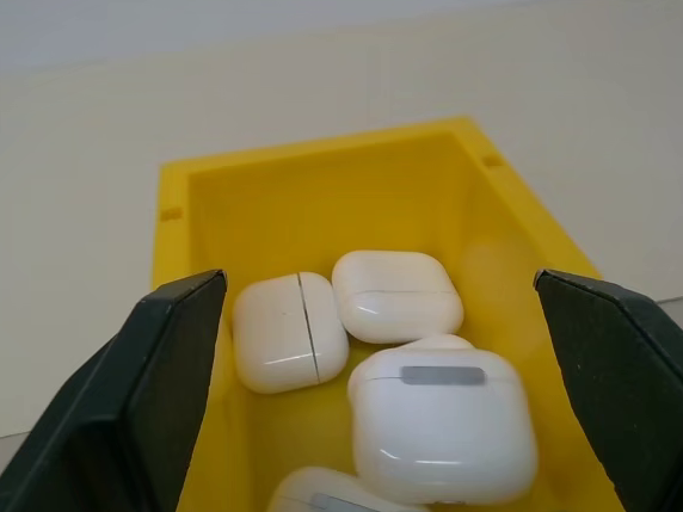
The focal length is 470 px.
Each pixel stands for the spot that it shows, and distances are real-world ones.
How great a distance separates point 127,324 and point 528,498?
0.130 m

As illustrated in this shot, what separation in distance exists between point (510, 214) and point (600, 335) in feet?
0.245

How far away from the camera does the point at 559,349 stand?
0.310 ft

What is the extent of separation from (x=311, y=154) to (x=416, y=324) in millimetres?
75

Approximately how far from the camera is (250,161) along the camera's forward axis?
0.170 m

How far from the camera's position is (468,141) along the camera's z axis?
0.176 meters

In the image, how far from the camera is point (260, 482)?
0.514 ft

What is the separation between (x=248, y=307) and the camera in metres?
0.191

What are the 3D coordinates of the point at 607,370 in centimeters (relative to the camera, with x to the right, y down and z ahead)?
(4.4, 1.9, 7.7)

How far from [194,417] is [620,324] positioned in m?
0.071

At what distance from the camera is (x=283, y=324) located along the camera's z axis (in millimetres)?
185

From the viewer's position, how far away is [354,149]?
17.6cm

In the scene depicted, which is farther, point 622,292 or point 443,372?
point 443,372

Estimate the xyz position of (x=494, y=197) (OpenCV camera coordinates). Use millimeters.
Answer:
(51, -20, 157)

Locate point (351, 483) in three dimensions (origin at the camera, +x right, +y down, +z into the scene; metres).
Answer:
(0.003, 0.068, 0.139)

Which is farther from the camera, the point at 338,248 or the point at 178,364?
the point at 338,248

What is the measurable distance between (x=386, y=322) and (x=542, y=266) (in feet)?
0.210

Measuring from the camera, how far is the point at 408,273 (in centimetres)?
19.3

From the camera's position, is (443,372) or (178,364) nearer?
(178,364)

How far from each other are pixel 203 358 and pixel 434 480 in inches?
3.19

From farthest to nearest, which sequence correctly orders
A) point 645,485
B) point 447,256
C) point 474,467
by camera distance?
1. point 447,256
2. point 474,467
3. point 645,485

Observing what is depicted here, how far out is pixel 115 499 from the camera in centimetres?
6.1

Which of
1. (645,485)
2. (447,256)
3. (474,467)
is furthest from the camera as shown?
(447,256)
